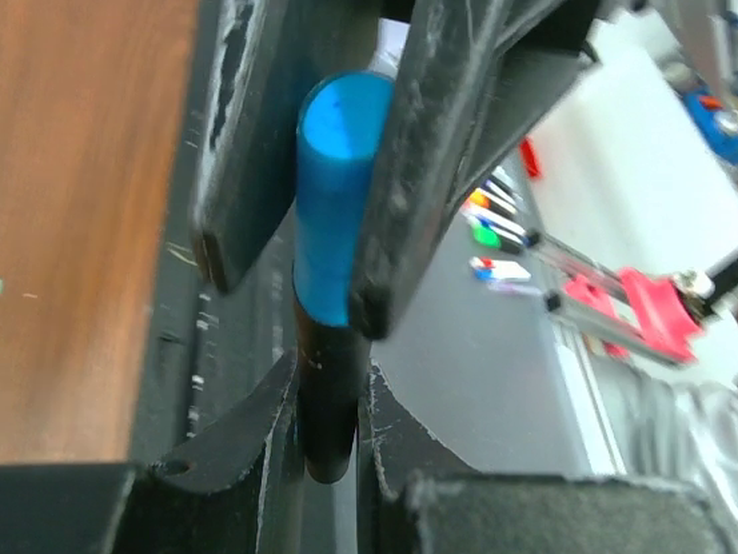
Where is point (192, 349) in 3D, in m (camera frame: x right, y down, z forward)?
(-0.123, 0.050, 0.361)

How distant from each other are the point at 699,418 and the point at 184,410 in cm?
99.9

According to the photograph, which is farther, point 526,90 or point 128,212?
point 128,212

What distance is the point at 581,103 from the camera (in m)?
2.827

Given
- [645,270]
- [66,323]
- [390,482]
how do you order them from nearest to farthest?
1. [390,482]
2. [66,323]
3. [645,270]

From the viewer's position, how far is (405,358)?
498mm

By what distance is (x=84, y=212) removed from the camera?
355 millimetres

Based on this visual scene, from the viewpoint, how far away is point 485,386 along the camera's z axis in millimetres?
569

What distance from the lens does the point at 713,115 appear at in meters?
2.334

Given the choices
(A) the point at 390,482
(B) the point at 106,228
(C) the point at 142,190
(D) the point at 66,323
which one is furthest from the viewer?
(C) the point at 142,190

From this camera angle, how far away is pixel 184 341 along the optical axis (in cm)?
36.0

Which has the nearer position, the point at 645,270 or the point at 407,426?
the point at 407,426

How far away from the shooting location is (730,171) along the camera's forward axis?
2283 millimetres

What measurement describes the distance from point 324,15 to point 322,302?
46 mm

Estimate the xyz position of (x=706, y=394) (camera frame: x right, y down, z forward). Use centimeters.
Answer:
(66.6, 23.2, 102.6)

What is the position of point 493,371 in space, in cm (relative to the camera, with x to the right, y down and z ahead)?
(14.0, 10.7, 59.2)

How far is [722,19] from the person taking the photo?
1.885 feet

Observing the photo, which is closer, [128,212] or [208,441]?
[208,441]

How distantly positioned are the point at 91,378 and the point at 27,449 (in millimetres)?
50

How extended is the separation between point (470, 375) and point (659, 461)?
0.638m

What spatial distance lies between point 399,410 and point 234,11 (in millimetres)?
75

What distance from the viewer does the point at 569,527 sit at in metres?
0.032

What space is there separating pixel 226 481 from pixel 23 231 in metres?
0.328
